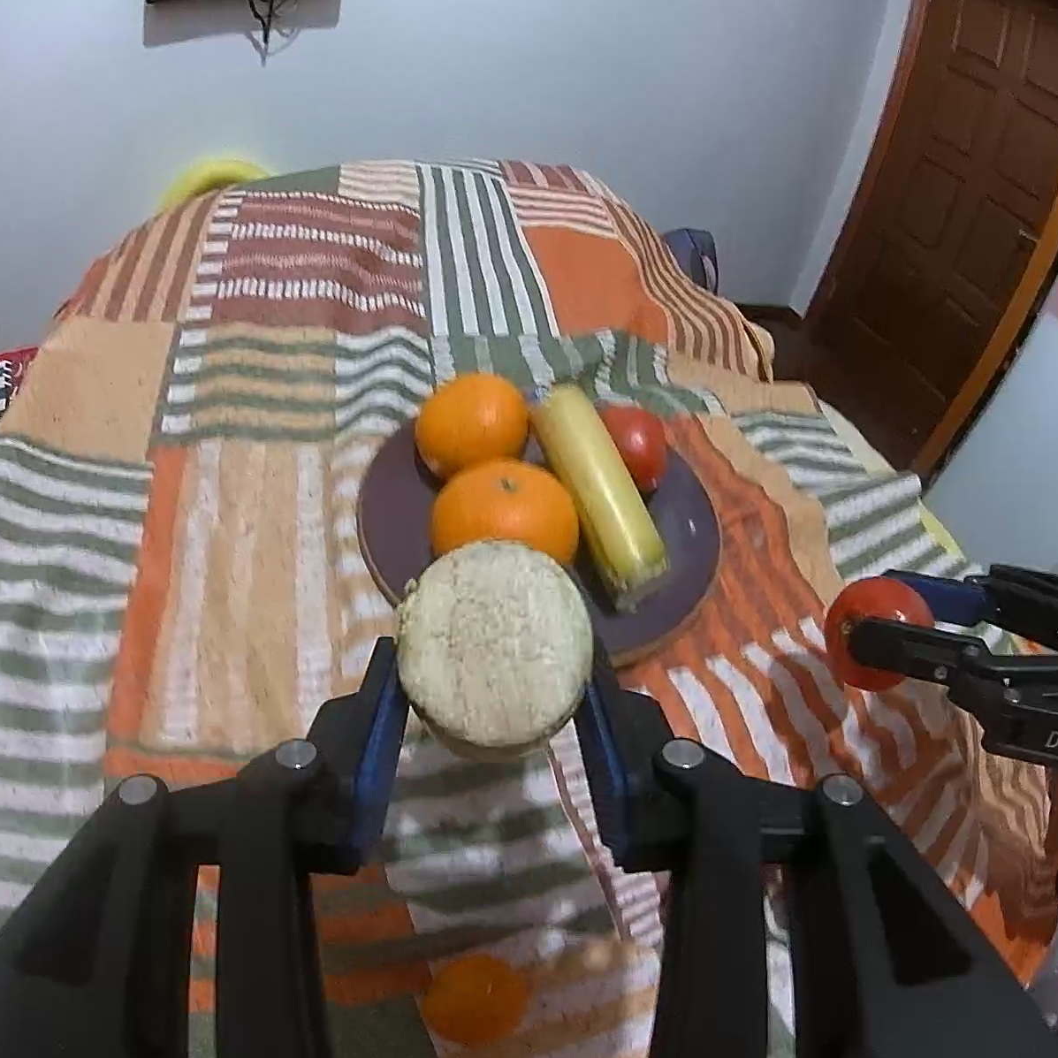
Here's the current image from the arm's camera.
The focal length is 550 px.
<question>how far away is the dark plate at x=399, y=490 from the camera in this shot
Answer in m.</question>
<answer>around 0.284 m</answer>
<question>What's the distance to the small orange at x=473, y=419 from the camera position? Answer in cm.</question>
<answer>around 27.4 cm</answer>
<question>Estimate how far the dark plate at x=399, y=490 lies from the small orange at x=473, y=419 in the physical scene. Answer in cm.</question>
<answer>around 5.4 cm</answer>
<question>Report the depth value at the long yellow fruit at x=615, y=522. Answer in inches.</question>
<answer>around 9.8 in</answer>
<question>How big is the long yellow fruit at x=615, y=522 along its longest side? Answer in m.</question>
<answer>around 0.112 m</answer>
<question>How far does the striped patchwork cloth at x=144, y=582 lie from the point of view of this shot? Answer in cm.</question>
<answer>around 23.5 cm</answer>
